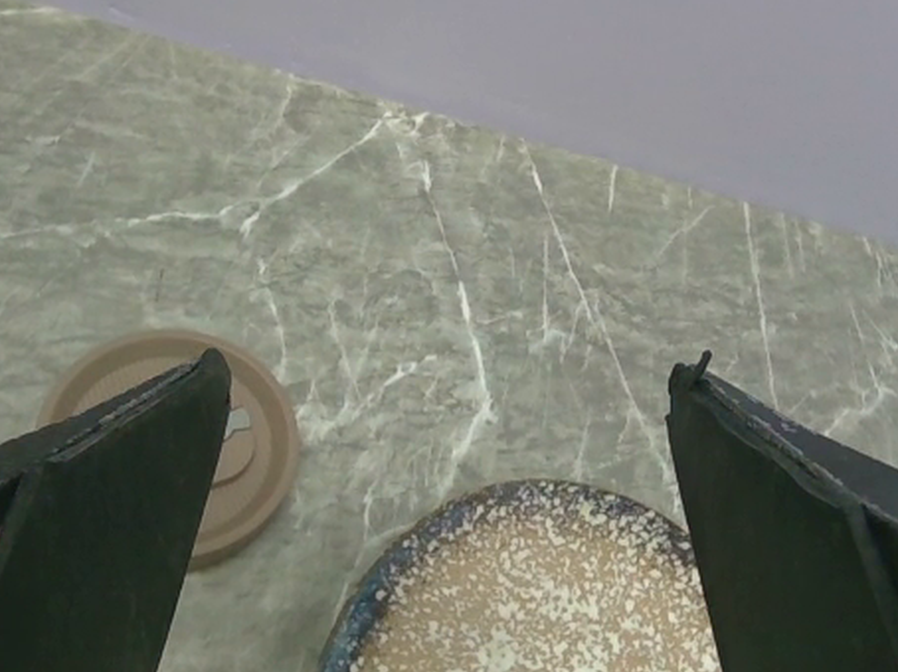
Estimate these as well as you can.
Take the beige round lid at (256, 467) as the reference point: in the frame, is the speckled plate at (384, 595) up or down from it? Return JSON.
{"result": "down"}
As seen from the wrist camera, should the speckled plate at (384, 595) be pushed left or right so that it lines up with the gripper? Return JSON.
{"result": "right"}
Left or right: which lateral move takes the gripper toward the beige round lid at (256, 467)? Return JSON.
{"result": "left"}
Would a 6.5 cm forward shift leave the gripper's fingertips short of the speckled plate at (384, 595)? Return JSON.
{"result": false}
